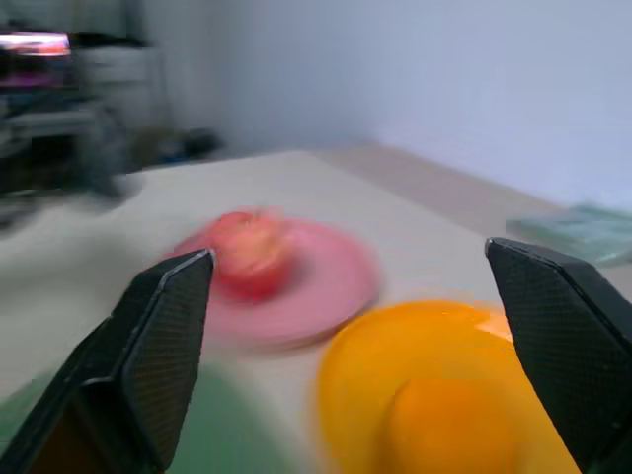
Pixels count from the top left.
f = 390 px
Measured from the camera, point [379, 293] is 34.5 cm away.
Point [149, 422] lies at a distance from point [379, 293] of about 29.6 cm.
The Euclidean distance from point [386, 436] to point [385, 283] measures 15.7 cm.
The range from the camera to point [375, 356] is 27.4 cm.
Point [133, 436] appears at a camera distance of 6.2 cm.
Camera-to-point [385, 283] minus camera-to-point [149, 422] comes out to 29.6 cm.
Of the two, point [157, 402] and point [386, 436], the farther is point [386, 436].
